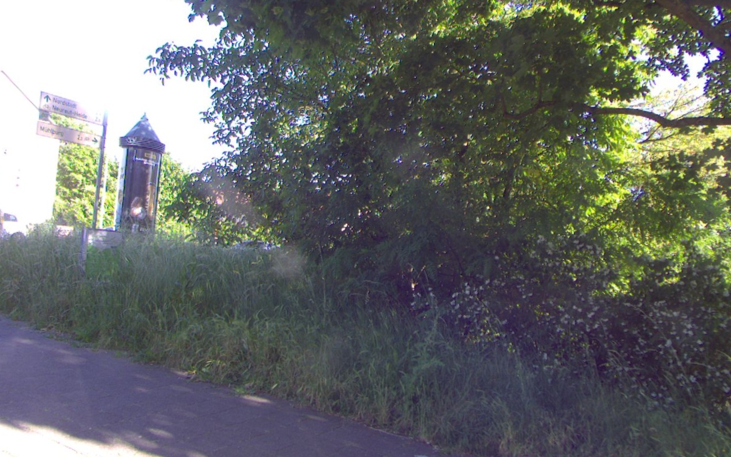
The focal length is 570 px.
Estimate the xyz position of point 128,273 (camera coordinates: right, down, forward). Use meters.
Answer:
(-3.10, 0.57, 7.33)

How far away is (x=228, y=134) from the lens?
10669 mm

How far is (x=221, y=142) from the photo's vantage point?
10964mm

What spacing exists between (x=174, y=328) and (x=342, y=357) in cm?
219

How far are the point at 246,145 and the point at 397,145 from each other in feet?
15.0

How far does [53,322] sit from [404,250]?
4.81 m

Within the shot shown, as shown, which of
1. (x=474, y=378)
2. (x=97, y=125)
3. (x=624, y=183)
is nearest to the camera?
(x=474, y=378)

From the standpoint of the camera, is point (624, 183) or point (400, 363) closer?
point (400, 363)

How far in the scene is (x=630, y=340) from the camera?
682 centimetres

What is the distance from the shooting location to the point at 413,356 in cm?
602

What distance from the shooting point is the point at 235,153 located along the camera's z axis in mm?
11924

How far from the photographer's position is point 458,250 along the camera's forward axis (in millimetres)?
7986

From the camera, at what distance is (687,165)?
7.44 meters

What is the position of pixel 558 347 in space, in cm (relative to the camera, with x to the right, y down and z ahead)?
(252, 150, 742)

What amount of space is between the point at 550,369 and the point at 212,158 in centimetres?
772

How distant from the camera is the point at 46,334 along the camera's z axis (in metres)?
6.98

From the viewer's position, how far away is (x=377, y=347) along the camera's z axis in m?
5.84

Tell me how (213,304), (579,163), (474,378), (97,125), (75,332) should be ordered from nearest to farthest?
(474,378) → (75,332) → (213,304) → (97,125) → (579,163)

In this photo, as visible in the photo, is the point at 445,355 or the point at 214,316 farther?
the point at 214,316

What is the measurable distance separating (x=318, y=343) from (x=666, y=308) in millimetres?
4040

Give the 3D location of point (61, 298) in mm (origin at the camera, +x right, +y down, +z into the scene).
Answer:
(-4087, 894, 7506)

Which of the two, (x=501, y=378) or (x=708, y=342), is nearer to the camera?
(x=501, y=378)

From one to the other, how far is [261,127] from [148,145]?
45.2 feet
